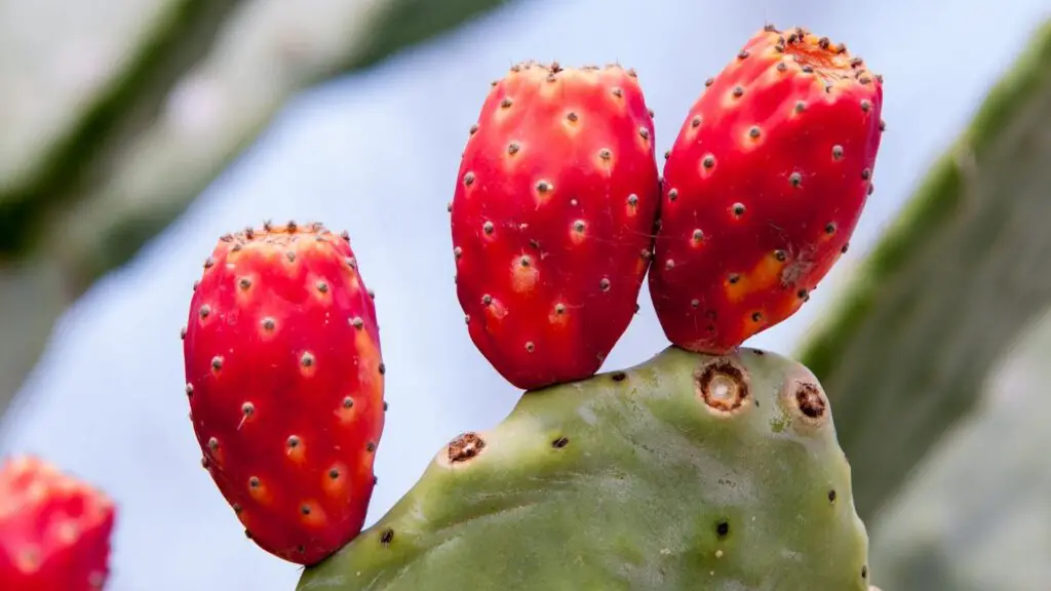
* **the red prickly pear located at [288, 386] depth from viewpoint:** 37 cm
* **the red prickly pear located at [288, 386] span across:** 4 cm
* **the red prickly pear located at [288, 386] measured length:** 7 cm
